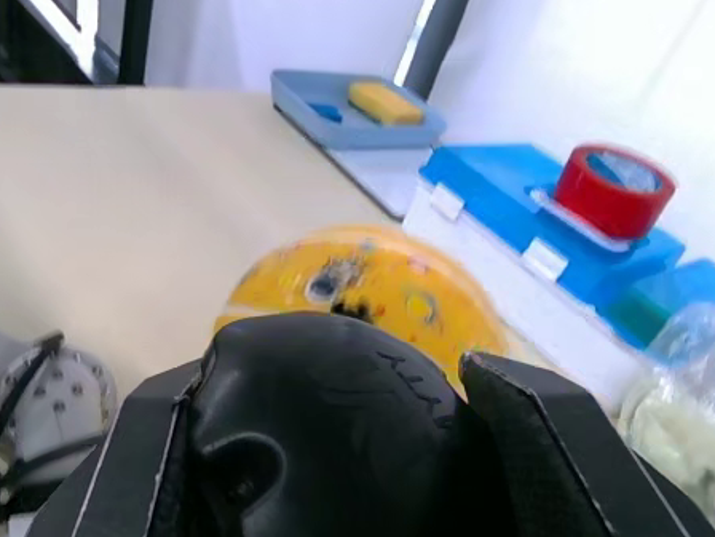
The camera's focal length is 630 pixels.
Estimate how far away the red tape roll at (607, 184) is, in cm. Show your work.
Physical size: about 9.2 cm
Opposite edges: (569, 159), (657, 217)
Size in the image = sqrt((657 - 569)^2 + (217 - 159)^2) = 105 px
Depth = focal length * physical size / size in the image = 630 * 9.2 / 105 = 55.2 cm
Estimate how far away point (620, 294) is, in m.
0.501
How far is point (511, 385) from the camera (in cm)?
7.7
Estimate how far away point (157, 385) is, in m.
0.080
